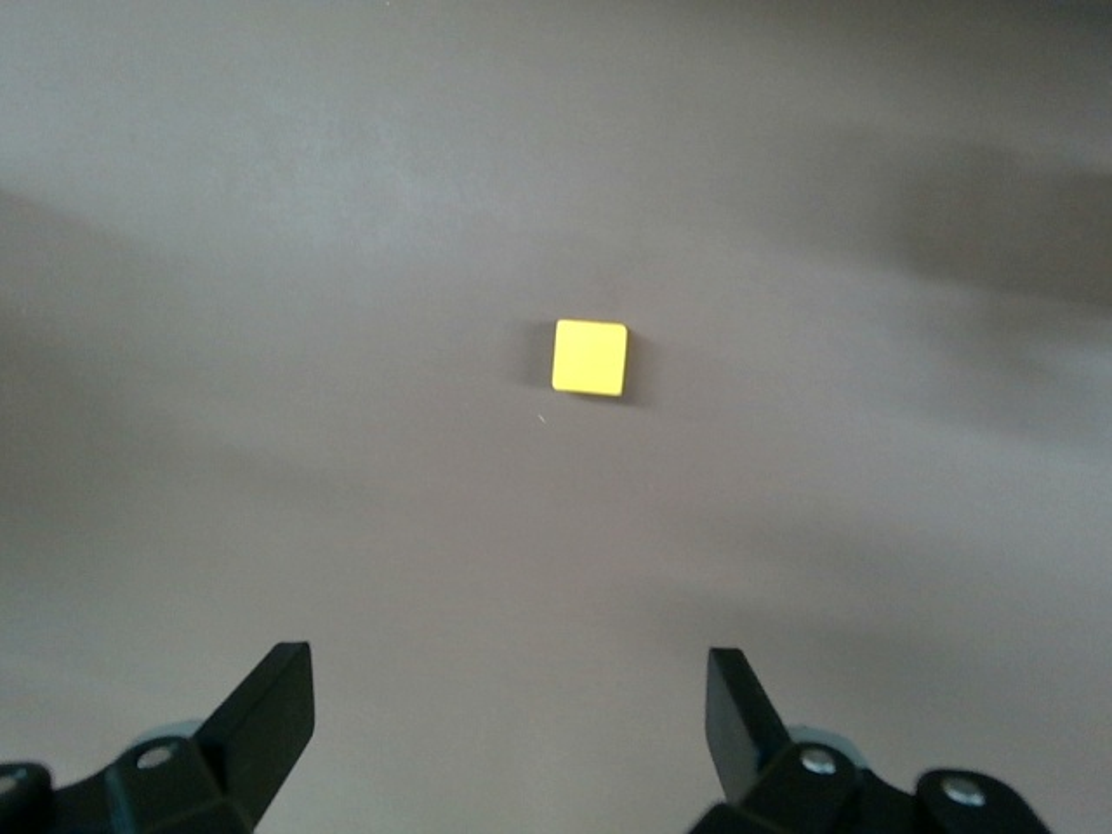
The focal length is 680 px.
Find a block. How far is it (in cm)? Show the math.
Position in the image: (588, 357)
Opposite edges: (587, 394), (592, 321)
Span in the image = √((592 - 587)² + (394 - 321)²) = 73 px
Actual span ≈ 5.1 cm
Distance = focal length × actual span / span in the image = 680 × 5.1 / 73 = 47.5 cm
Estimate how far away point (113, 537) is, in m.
0.579
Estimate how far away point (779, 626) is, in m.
0.538
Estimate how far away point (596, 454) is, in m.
0.532
